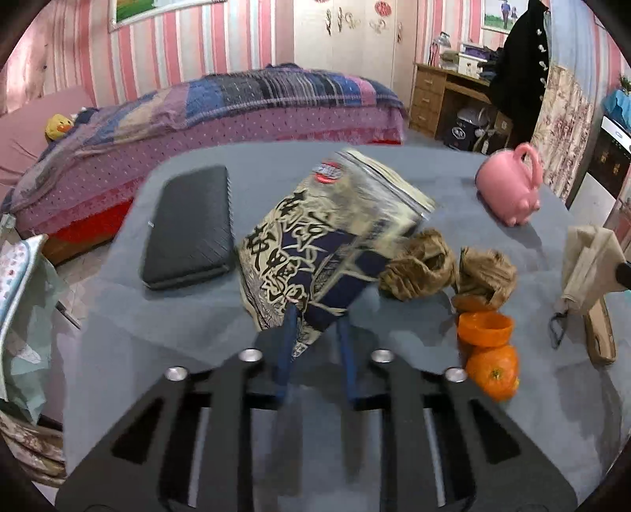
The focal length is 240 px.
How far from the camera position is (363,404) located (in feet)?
0.212

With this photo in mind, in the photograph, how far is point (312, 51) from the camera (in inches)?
69.44

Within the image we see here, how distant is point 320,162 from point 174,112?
0.793 metres

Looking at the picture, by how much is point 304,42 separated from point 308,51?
107 millimetres

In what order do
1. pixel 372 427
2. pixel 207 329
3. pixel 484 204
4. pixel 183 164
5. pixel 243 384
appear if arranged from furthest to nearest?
pixel 183 164 > pixel 484 204 > pixel 207 329 > pixel 372 427 > pixel 243 384

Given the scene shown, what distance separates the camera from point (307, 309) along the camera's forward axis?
115 mm

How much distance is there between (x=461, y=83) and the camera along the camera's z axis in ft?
4.780

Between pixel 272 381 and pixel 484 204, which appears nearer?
pixel 272 381

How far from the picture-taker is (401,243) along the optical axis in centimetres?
9.9

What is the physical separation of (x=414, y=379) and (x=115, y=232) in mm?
1213

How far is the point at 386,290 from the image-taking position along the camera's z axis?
16.2 centimetres

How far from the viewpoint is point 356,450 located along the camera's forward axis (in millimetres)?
93

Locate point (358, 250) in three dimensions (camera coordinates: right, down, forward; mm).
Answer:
(19, 0, 106)

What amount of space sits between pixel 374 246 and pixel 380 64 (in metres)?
2.959

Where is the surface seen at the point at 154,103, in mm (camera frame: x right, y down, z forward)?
(-806, -737, 853)

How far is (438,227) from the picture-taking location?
0.213 metres

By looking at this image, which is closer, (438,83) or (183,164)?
(183,164)
